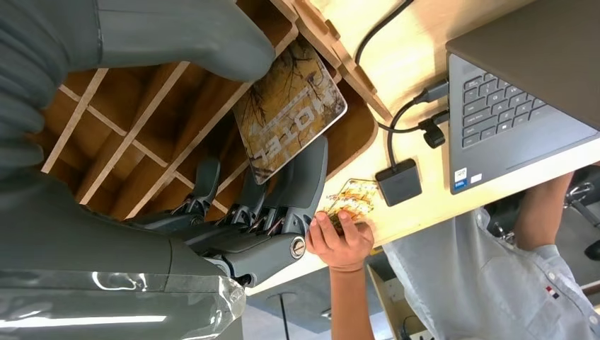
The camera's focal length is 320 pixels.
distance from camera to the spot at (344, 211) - 17 in.
